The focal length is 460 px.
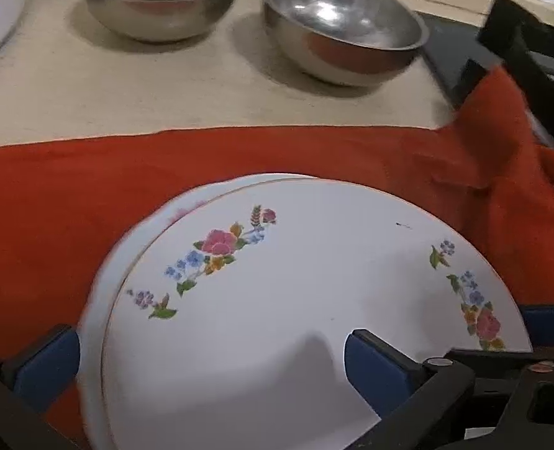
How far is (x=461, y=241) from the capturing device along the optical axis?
185 millimetres

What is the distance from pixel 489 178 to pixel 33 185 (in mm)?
256

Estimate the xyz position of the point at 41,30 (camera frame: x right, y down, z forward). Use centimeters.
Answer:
(-18.0, -15.6, 30.9)

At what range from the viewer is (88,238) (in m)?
0.203

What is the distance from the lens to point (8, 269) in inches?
7.26

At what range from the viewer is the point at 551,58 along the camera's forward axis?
0.377m

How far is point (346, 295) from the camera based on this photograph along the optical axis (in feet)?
0.566

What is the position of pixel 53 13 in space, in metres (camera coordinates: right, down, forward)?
(-0.181, -0.180, 0.328)

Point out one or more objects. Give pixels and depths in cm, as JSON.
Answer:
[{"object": "white floral plate", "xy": [297, 304], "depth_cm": 16.7}]

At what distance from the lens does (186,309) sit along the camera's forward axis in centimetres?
15.1

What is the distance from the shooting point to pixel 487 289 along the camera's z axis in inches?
6.98

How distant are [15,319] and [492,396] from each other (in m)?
0.176

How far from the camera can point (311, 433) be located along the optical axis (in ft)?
0.487

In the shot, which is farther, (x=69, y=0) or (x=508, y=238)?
(x=69, y=0)

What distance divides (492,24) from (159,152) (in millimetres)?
316

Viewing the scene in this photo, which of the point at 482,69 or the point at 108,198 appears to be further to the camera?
the point at 482,69

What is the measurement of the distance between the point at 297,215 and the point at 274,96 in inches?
5.74

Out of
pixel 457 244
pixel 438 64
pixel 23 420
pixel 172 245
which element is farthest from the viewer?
pixel 438 64
